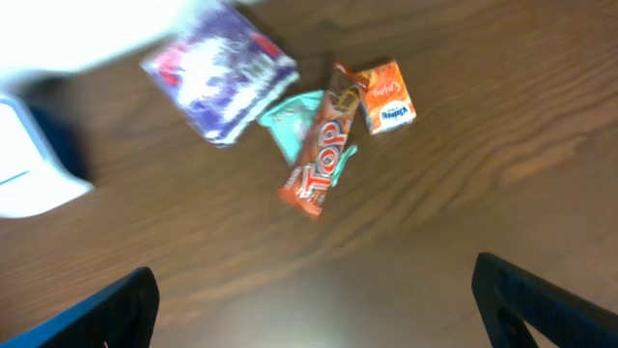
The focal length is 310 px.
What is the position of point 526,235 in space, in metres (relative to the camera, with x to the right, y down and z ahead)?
(0.255, 0.072, 0.359)

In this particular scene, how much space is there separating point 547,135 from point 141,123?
507mm

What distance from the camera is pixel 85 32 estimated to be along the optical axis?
1.205 ft

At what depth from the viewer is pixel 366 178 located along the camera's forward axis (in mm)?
379

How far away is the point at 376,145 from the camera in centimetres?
38.4

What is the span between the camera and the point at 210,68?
0.34m

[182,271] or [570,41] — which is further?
[570,41]

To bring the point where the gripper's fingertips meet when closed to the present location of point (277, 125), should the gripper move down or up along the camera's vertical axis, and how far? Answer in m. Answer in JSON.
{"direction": "up", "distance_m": 0.090}

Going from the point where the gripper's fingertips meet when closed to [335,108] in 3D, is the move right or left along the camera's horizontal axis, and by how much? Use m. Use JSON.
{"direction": "right", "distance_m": 0.033}

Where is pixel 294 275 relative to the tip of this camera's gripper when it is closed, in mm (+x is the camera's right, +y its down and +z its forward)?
(-14, 84, 269)

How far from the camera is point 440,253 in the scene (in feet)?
1.18

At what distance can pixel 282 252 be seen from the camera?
368 mm

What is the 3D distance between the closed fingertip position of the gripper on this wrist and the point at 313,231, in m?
0.28

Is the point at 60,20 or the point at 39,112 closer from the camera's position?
the point at 60,20

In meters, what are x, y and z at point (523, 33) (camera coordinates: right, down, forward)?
(0.281, -0.180, 0.401)

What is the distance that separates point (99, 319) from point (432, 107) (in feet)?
1.30

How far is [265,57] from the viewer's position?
34.8 centimetres

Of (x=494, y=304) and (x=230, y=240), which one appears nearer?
(x=494, y=304)

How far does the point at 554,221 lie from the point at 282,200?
1.046 ft

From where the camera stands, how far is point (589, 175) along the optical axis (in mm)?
367

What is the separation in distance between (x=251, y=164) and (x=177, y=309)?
0.625 feet

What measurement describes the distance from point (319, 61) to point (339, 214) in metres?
0.20

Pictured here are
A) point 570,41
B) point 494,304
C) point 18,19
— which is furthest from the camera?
point 570,41

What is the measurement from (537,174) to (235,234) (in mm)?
368

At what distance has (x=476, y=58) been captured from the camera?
1.305 feet

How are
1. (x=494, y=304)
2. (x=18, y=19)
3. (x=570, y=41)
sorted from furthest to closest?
(x=570, y=41)
(x=18, y=19)
(x=494, y=304)

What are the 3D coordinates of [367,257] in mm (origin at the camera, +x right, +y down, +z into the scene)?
(71, 98, 364)
